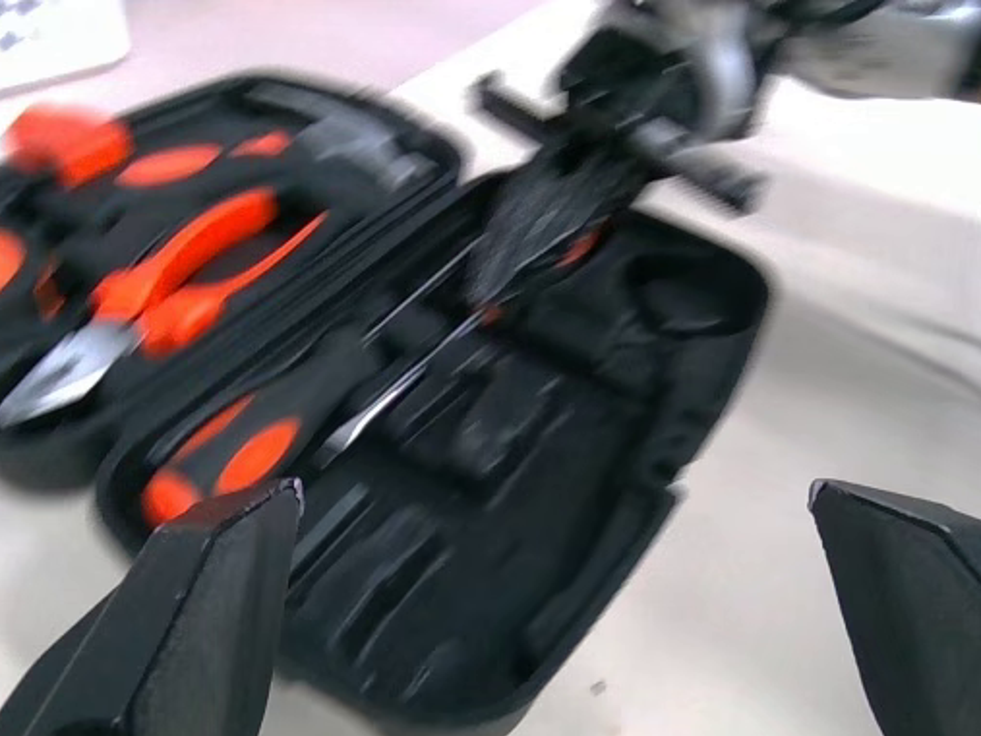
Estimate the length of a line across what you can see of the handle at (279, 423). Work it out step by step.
Physical span ≈ 8.9 cm
Opposite edges: (148, 518), (374, 355)
Span in the image = sqrt((374 - 148)^2 + (518 - 355)^2) = 279 px
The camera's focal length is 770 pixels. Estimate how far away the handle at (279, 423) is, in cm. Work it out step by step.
Depth = focal length * physical span / span in the image = 770 * 8.9 / 279 = 24.6 cm
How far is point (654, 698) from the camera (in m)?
0.21
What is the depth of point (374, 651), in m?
0.19
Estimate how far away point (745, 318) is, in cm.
29.5
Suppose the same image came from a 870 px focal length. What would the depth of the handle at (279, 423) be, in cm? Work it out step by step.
Depth = focal length * physical span / span in the image = 870 * 8.9 / 279 = 27.8 cm
